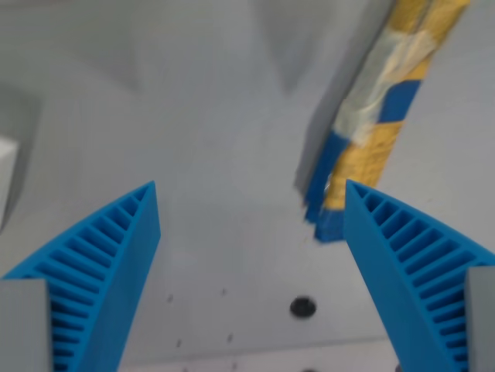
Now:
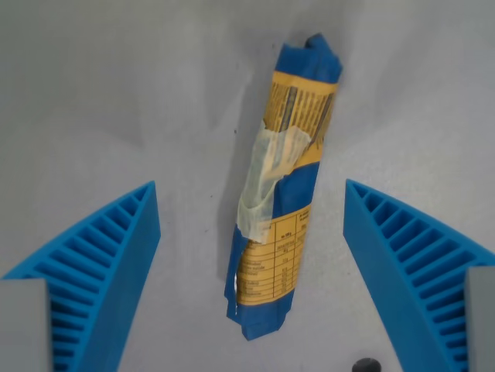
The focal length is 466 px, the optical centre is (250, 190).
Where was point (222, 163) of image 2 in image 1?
[325, 70]
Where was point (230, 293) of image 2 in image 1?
[314, 194]
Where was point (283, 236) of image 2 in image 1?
[378, 145]
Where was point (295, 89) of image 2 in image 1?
out of view
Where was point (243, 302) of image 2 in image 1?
[327, 203]
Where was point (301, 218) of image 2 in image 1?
[394, 132]
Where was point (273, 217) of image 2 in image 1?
[377, 122]
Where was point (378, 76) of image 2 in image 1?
[490, 9]
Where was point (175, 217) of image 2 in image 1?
[267, 118]
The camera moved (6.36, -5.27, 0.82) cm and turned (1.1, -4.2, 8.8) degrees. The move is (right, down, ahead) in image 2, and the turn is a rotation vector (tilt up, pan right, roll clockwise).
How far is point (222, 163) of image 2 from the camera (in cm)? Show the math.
Match in image 1: (325, 70)
Lens distortion: small
Without the rotation = (325, 70) rotated by (-1.1, 4.2, -8.8) degrees = (341, 65)
Shift in x = 341 - 222 = 119 px
Pixels from centre = 341 - 250 = 91 px
Depth = (focal length × move right - pixels from centre × move ahead) / shift = (466 × 6.36 - 91 × 0.82) / 119 = (2963.76 - 74.62) / 119 = 2889.14 / 119 = 24.3 cm
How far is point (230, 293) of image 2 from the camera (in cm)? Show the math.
Match in image 1: (314, 194)
Lens distortion: small
Without the rotation = (314, 194) rotated by (-1.1, 4.2, -8.8) degrees = (350, 190)
Shift in x = 350 - 230 = 120 px
Pixels from centre = 350 - 250 = 100 px
Depth = (focal length × move right - pixels from centre × move ahead) / shift = (466 × 6.36 - 100 × 0.82) / 120 = (2963.76 - 82) / 120 = 2881.76 / 120 = 24.0 cm
